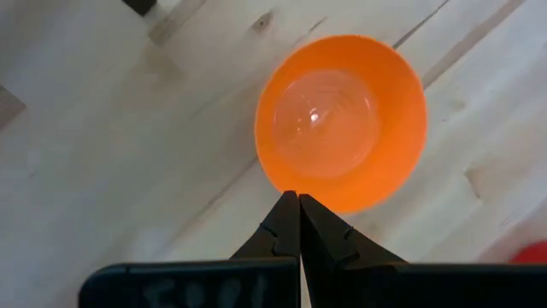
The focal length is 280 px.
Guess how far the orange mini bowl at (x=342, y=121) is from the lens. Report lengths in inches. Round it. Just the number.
9
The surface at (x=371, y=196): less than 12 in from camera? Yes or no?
Yes
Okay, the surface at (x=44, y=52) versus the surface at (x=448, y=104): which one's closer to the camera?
surface at (x=44, y=52)
